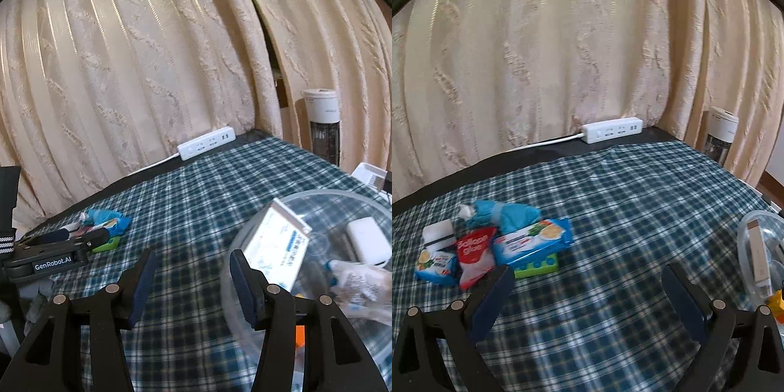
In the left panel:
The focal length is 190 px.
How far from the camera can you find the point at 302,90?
1.558 feet

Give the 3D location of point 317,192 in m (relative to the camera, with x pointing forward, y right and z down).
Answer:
(0.211, 0.163, -0.007)

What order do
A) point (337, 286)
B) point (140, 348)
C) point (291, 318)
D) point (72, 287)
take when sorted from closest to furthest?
point (291, 318), point (337, 286), point (140, 348), point (72, 287)

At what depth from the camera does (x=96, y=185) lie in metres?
0.599

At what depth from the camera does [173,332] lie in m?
0.157

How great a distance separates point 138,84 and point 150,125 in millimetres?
136

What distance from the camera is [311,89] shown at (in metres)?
0.444

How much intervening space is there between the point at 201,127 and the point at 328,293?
0.542 metres

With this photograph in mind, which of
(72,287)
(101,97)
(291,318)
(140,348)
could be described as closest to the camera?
(291,318)

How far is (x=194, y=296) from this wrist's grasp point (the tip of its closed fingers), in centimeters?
9.5

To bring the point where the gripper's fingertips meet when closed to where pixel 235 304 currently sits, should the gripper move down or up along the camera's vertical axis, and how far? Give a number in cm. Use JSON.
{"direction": "down", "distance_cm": 5.0}

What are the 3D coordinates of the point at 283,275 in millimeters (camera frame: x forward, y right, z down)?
(149, 83, 74)

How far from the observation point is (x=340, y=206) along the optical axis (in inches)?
8.13

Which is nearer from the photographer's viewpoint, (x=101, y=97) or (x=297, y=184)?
(x=297, y=184)

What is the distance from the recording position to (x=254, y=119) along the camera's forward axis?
56.0 cm

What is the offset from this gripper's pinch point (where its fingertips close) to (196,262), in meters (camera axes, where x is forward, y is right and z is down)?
(0.105, 0.002, 0.045)

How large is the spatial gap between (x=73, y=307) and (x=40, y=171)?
682 mm

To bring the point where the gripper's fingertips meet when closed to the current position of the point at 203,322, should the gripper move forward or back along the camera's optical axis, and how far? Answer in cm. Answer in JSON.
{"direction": "forward", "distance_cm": 3.2}

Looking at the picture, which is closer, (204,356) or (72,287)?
(204,356)

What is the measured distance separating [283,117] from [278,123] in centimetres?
4.7

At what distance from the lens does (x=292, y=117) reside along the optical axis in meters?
0.513

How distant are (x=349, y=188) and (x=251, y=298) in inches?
11.14

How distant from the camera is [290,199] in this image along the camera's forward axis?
220 mm

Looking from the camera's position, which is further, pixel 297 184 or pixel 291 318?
pixel 297 184

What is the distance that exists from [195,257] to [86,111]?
51.5cm

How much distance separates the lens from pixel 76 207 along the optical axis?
0.581 m

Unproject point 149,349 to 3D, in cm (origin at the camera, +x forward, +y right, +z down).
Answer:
(14.4, -5.0, 16.3)
